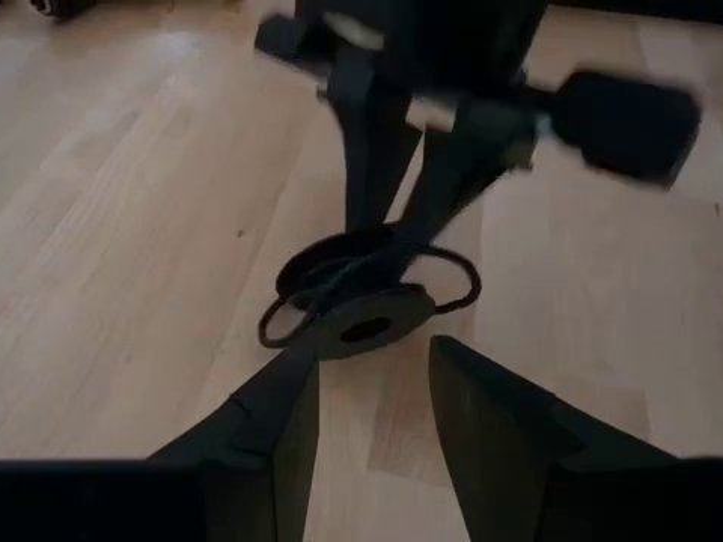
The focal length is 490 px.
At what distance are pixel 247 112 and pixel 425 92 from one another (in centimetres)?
20.4

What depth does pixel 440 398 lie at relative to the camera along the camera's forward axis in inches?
3.82

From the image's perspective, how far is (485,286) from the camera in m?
0.29

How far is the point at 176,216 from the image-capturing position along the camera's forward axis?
305 millimetres

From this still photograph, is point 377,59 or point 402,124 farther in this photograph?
point 402,124

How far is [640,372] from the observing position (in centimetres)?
26.1

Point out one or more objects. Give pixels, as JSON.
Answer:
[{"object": "thin black cord", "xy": [478, 282]}]

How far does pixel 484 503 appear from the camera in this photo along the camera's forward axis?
3.12 inches

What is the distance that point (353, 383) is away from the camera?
247 millimetres

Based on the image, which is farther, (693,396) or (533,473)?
(693,396)

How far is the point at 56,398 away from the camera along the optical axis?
0.23 meters

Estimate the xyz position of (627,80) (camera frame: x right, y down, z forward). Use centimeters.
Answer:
(9.0, -6.5, 17.1)

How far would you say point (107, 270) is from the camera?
0.910ft

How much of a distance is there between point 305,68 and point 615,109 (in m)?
0.14

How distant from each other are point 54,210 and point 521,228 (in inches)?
11.82

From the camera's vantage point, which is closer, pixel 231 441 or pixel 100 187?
pixel 231 441

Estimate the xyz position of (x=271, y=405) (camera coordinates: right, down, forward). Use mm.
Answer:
(-13, 20, 72)
